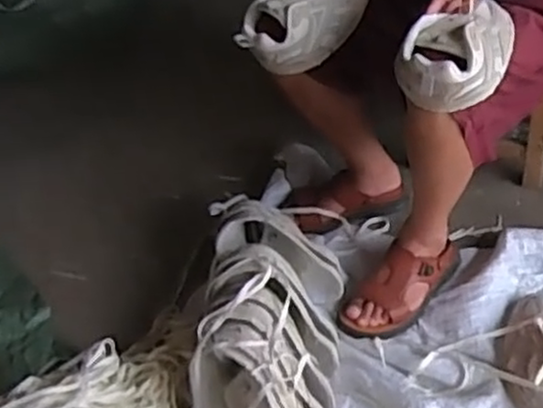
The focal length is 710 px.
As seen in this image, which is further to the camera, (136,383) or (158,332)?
(158,332)

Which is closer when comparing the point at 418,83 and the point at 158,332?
the point at 418,83

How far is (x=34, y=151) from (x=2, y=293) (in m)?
0.749

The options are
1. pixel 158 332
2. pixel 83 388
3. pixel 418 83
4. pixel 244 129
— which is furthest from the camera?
pixel 244 129

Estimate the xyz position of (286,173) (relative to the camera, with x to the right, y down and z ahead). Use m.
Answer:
(0.043, -0.078, 1.806)

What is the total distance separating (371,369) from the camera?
1.293m

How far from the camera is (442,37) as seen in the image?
0.978m

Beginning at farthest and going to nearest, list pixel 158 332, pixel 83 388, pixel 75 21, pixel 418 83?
pixel 75 21 → pixel 158 332 → pixel 83 388 → pixel 418 83

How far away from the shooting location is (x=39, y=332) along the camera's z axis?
1726mm

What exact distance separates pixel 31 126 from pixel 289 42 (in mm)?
1704

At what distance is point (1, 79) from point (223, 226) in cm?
148.8

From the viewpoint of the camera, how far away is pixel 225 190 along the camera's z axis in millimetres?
1918

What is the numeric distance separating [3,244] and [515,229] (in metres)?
1.360

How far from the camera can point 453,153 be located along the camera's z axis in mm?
1128

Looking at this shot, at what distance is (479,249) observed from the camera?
1.506m

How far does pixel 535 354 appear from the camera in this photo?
3.856 feet

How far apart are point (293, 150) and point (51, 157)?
949mm

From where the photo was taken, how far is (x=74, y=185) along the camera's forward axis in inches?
87.13

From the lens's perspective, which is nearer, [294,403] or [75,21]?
[294,403]

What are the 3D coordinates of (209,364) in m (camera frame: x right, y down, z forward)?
(-0.097, 0.267, 1.267)

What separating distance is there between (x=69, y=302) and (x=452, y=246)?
0.904 meters

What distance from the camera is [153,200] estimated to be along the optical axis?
1.934m

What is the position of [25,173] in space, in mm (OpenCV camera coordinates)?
(-774, -107, 2437)
